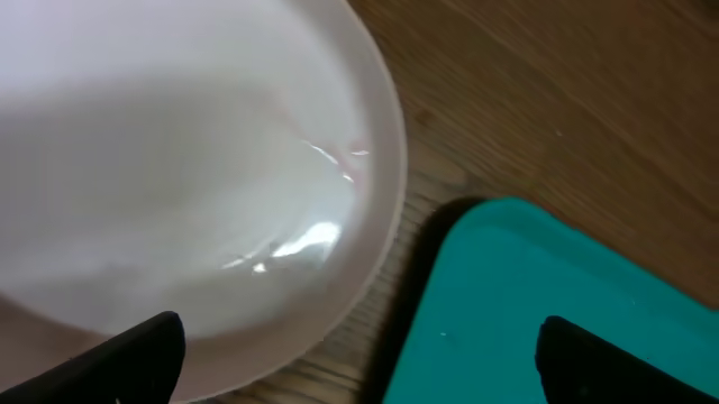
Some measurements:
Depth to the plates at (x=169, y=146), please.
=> 15.8 centimeters
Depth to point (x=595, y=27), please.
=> 27.1 centimeters
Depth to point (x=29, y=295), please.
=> 13.7 centimeters
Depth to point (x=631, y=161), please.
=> 27.8 centimeters
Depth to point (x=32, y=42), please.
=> 14.0 centimeters
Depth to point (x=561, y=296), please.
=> 24.0 centimeters
